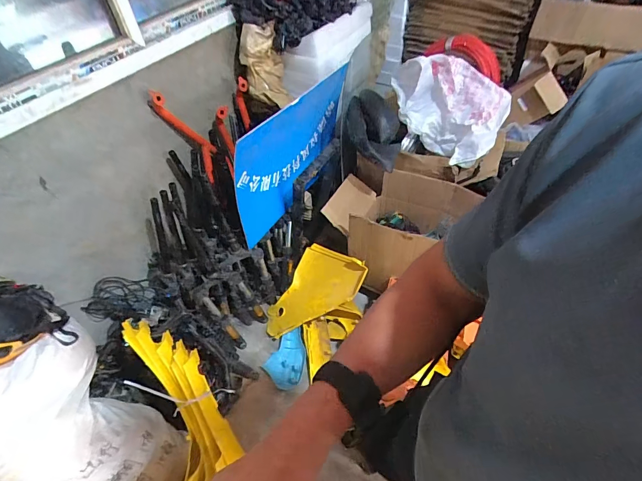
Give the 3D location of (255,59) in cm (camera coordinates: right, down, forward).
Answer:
(-22.9, -63.5, 125.7)

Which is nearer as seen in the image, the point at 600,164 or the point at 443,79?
the point at 600,164

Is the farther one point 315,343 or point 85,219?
point 315,343

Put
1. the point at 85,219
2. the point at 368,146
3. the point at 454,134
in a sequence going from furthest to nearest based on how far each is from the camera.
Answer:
the point at 454,134 → the point at 368,146 → the point at 85,219

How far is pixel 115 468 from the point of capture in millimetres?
902

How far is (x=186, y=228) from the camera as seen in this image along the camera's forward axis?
121.6cm

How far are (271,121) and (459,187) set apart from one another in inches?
29.88

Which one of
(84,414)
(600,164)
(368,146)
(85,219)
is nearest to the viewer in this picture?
(600,164)

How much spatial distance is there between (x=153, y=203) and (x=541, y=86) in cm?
148.5

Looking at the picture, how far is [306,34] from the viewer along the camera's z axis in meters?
1.244

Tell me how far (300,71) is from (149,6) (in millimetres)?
515

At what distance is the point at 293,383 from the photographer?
1331 millimetres

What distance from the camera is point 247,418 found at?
1289mm

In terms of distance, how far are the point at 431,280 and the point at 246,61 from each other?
1.168 meters

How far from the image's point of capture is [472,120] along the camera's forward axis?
4.404ft

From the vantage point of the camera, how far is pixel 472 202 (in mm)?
1404

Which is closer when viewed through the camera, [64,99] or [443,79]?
[64,99]

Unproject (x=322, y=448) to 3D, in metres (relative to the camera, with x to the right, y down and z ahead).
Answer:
(0.002, 0.181, 0.312)

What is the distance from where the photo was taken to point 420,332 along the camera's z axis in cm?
35.9

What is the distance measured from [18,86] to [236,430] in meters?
1.188

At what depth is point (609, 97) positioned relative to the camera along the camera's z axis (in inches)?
8.60

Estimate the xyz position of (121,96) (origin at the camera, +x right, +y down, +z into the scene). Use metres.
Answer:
(-0.589, -0.425, 1.059)

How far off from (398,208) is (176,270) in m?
0.883
